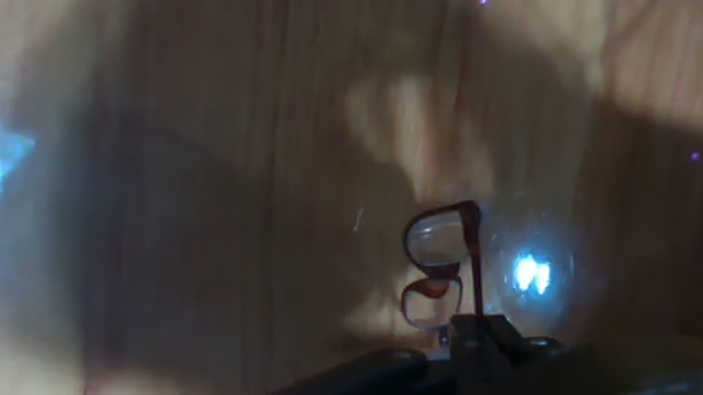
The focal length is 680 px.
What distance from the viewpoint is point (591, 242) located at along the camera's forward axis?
1.256 ft

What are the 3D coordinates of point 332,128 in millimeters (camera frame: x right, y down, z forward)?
(-9, -32, 315)

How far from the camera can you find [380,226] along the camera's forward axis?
330 millimetres

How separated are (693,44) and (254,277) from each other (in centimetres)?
29.1

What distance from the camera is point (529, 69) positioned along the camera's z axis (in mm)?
354

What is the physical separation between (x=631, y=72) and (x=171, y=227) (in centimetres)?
26.5

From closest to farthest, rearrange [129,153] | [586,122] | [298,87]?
1. [129,153]
2. [298,87]
3. [586,122]

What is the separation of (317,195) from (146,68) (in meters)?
0.093

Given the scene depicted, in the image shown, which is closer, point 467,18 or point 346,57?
point 346,57

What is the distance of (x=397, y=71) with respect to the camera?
12.78 inches

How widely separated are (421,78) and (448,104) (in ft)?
0.065

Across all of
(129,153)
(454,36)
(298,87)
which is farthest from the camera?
(454,36)

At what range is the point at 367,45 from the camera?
0.317 meters

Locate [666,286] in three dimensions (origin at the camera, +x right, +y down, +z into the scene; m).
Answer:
(0.189, 0.053, 0.409)

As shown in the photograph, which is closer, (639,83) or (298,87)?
(298,87)

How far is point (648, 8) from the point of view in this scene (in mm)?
381

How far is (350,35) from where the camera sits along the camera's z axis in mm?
314

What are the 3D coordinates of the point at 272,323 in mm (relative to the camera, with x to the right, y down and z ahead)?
(-36, 58, 313)

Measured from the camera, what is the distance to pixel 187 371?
0.984 ft

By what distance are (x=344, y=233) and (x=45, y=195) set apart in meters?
0.129

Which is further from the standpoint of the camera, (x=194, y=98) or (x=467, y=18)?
(x=467, y=18)

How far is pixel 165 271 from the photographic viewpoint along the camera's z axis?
292mm

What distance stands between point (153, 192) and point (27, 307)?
2.56 inches
